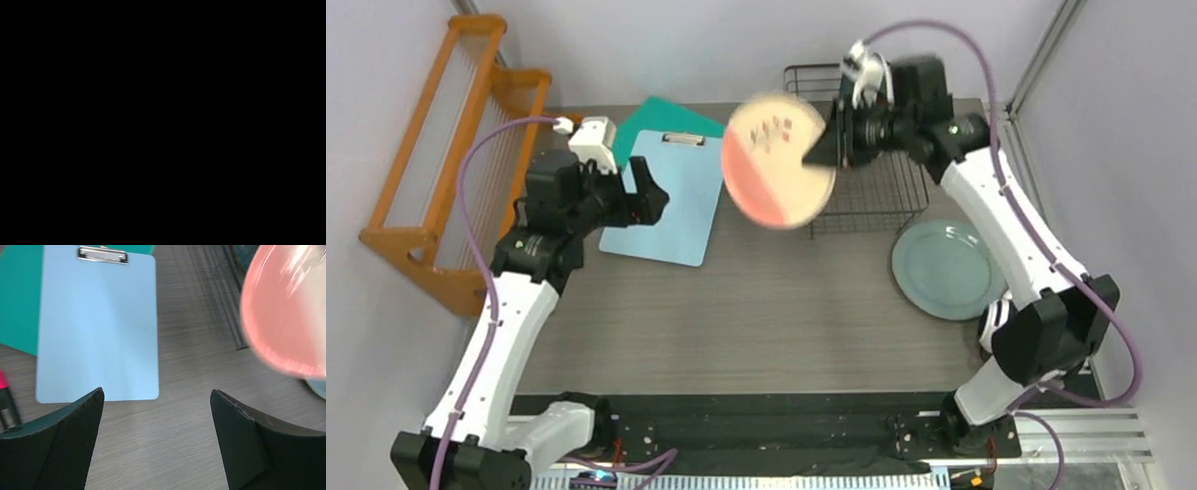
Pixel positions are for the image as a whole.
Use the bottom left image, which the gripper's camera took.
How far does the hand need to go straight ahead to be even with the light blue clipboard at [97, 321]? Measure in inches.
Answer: Only counting the approach direction, the light blue clipboard at [97, 321] is forward of the fingertip plane by 9.3 in.
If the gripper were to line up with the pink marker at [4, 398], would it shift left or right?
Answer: In the photo, the pink marker at [4, 398] is found to the left of the gripper.
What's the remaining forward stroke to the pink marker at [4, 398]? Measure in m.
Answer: Projected onto the approach axis, the distance from the fingertips to the pink marker at [4, 398] comes to 0.091 m.
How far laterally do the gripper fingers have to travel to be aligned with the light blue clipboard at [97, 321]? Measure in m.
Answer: Laterally, the light blue clipboard at [97, 321] lies away from the gripper tips by 0.122 m left.
